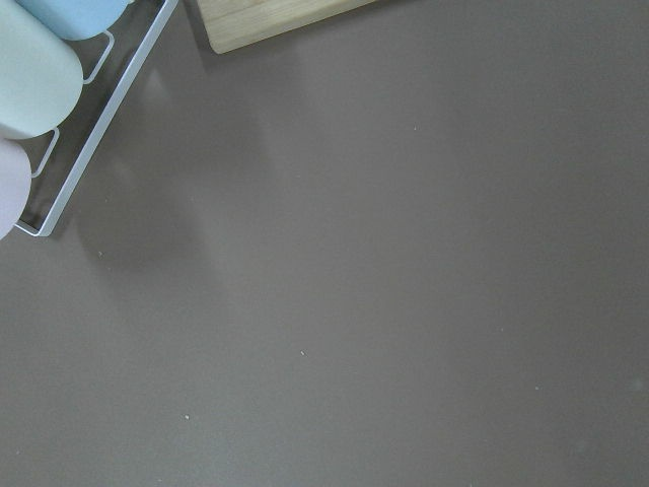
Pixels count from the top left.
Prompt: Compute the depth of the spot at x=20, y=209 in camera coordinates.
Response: 0.293m

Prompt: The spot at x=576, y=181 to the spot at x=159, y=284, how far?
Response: 0.344m

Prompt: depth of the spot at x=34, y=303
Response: 0.398m

